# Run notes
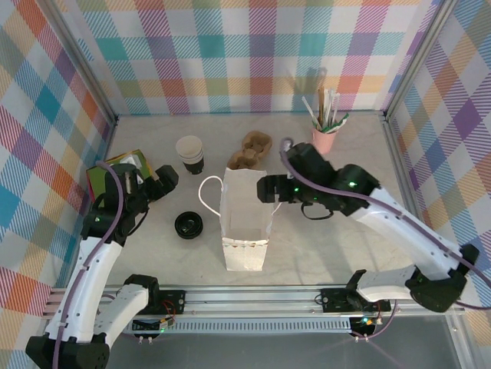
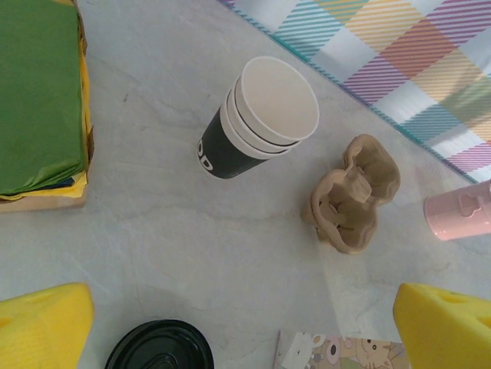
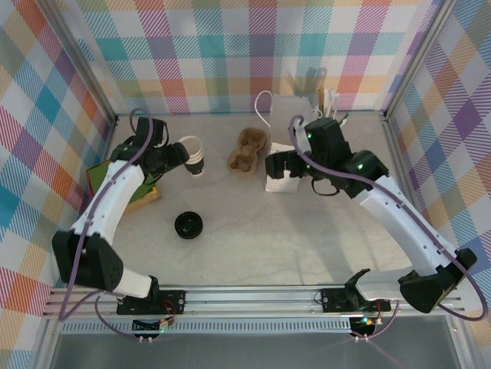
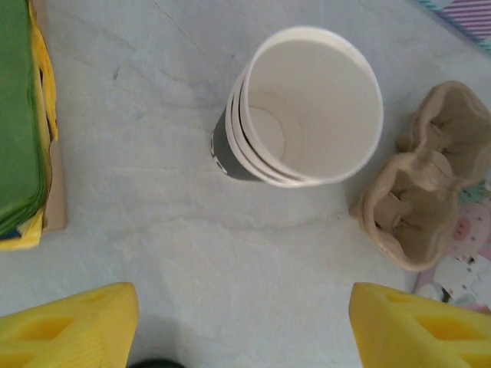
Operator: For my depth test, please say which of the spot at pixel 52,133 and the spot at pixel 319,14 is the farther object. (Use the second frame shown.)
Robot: the spot at pixel 319,14
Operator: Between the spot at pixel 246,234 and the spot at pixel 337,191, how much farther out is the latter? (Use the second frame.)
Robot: 2.6 inches
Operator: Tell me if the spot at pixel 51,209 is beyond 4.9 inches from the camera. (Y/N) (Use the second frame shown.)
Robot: Y
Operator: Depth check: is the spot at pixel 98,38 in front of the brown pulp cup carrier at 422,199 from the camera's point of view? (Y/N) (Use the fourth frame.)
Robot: Y
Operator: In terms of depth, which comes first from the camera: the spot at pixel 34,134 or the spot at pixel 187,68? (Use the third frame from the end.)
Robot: the spot at pixel 34,134
